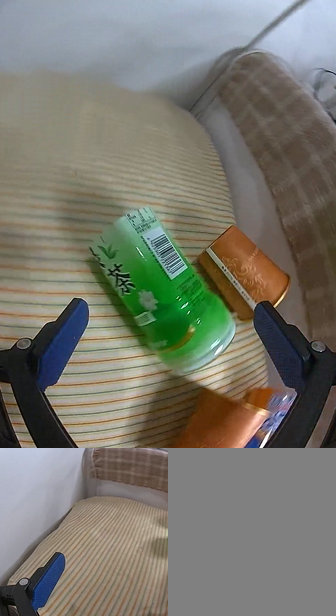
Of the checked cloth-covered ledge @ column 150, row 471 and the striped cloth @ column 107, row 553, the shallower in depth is the striped cloth.
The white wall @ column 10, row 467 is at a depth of 21.5 cm.
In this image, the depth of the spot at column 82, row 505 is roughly 43.4 cm.
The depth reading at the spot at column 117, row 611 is 16.9 cm.
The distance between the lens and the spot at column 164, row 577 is 20.1 cm.
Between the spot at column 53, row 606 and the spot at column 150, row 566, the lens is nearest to the spot at column 53, row 606.
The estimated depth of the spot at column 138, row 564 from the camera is 23.3 cm.
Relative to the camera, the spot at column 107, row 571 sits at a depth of 22.9 cm.
